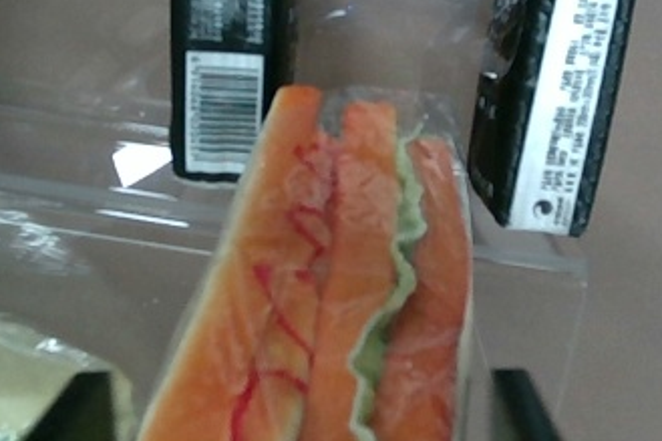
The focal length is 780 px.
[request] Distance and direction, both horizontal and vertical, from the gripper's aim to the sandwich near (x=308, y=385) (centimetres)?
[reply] right by 0.2 centimeters; up by 1.5 centimeters
